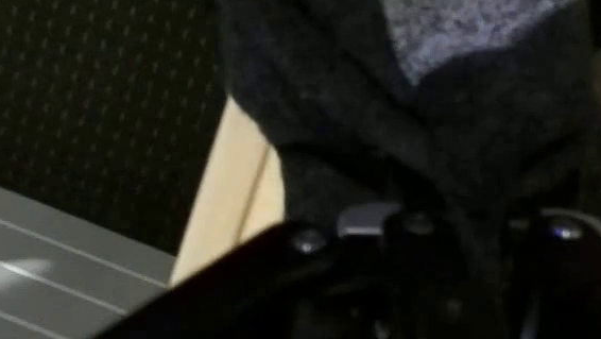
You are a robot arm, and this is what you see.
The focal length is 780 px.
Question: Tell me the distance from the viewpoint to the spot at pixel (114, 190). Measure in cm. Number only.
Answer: 108.4

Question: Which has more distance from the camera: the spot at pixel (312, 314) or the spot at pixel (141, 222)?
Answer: spot at pixel (141, 222)

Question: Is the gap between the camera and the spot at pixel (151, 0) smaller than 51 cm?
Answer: nope

